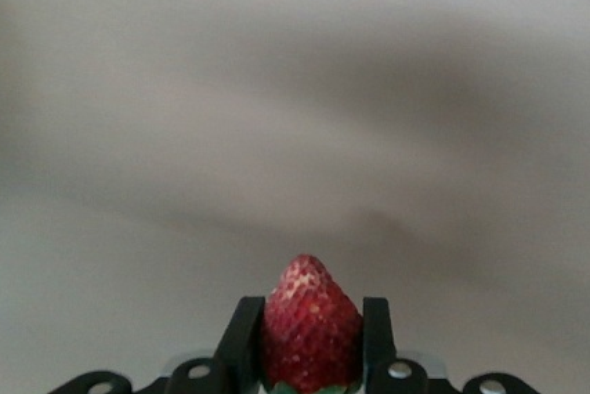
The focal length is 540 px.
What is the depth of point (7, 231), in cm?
24.8
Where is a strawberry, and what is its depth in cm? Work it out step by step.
Location: (311, 324)
Edge pixels: (261, 330), (361, 330)
Span in the image = 361 − 261 = 100 px
Actual span ≈ 2.6 cm
Depth = focal length × actual span ÷ span in the image = 540 × 2.6 ÷ 100 = 14.0 cm
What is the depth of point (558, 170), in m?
0.203
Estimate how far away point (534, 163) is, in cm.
20.4
